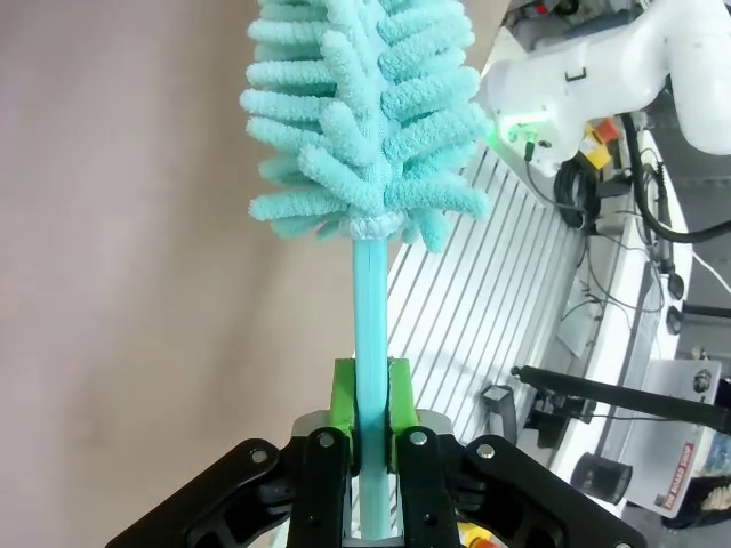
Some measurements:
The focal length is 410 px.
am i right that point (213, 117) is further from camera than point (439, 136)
Yes.
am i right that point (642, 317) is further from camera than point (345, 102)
Yes.
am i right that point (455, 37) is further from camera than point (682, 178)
No.
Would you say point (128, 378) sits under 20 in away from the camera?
Yes.
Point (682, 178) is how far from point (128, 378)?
123.1 in.
